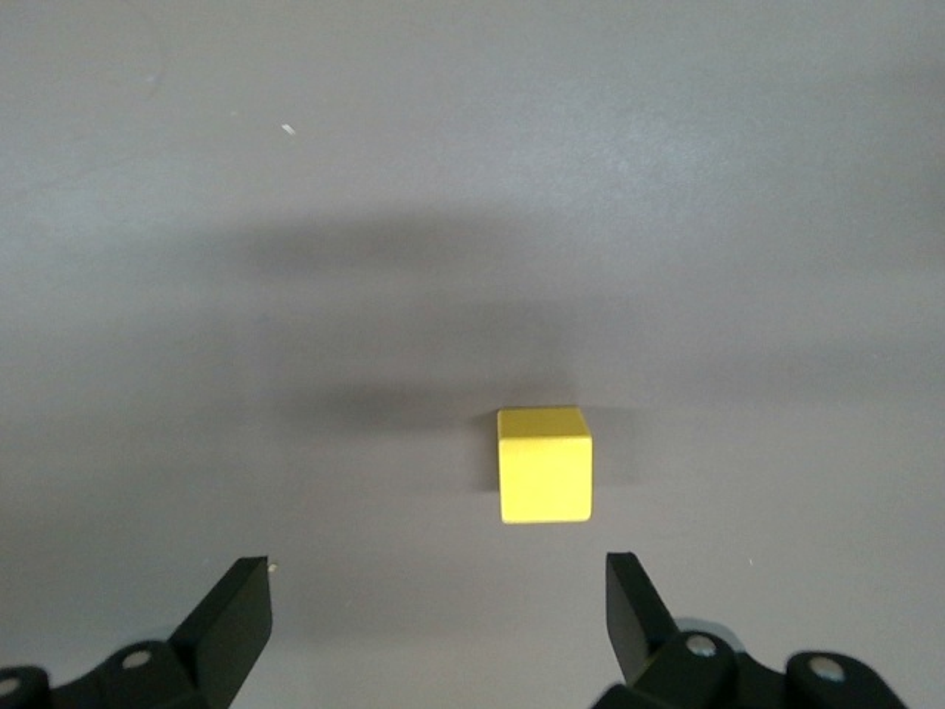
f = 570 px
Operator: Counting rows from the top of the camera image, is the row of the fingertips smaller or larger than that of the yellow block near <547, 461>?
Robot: Larger.
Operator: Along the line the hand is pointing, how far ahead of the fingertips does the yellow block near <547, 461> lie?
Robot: Approximately 0.139 m.
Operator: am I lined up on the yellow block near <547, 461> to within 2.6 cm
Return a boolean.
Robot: False
